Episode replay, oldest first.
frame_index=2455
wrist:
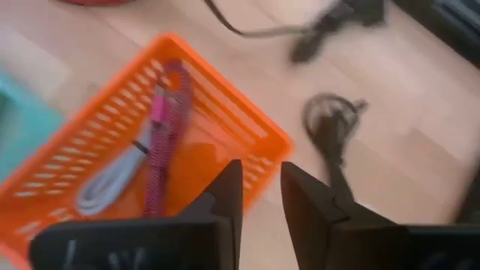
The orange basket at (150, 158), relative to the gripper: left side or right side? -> Left
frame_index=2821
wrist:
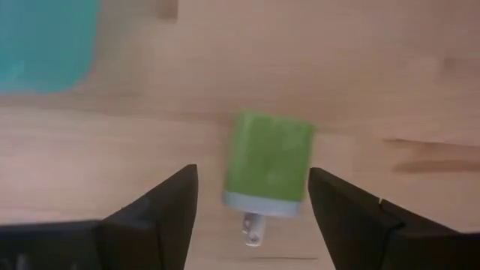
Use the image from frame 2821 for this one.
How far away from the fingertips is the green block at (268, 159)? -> 10 mm
